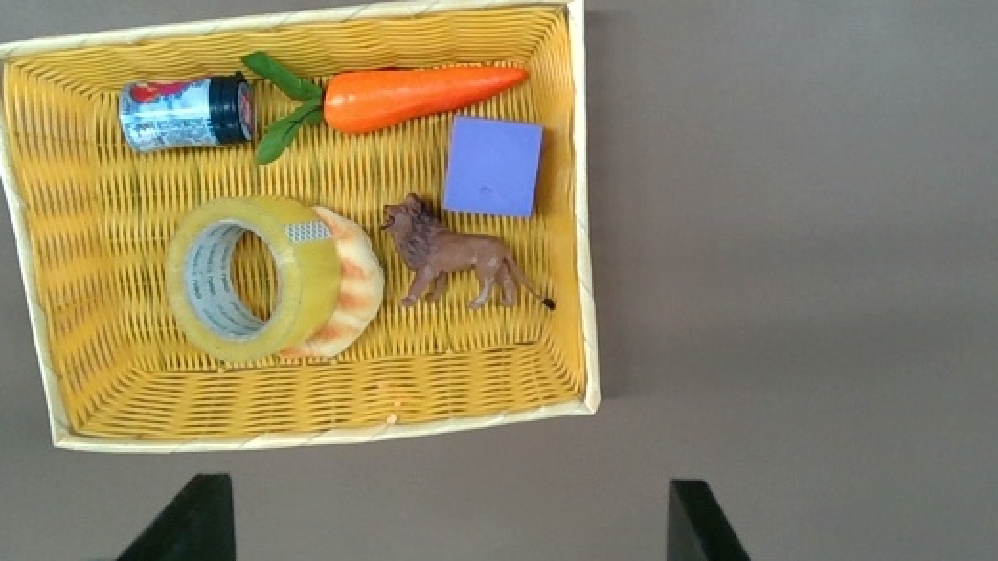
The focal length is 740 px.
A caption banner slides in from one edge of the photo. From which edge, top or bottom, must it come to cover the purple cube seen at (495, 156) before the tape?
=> Top.
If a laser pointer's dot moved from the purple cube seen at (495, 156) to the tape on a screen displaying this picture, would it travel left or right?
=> Left.
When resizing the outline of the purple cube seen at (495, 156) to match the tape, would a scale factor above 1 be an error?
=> No.
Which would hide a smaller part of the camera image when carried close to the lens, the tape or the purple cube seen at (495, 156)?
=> The purple cube.
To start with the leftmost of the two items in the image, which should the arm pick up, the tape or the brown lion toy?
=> The tape.
